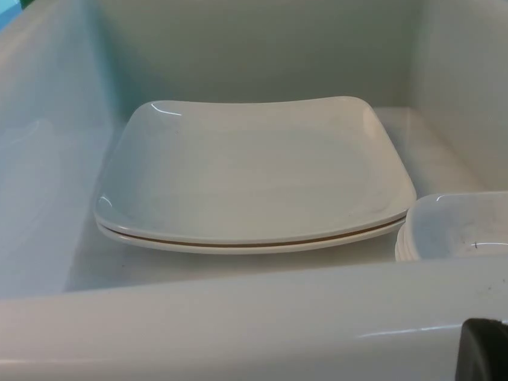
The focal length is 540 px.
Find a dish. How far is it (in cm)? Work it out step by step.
Pixel: (280, 172)
Edges: (103, 175), (404, 168)
Apparent size = √((404 - 103)² + (175 - 168)²) = 301 px
Real size ≈ 24.2 cm
Depth = focal length × real size / apparent size = 540 × 24.2 / 301 = 43.4 cm
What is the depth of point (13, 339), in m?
0.135
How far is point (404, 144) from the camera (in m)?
0.539
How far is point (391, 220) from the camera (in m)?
0.387
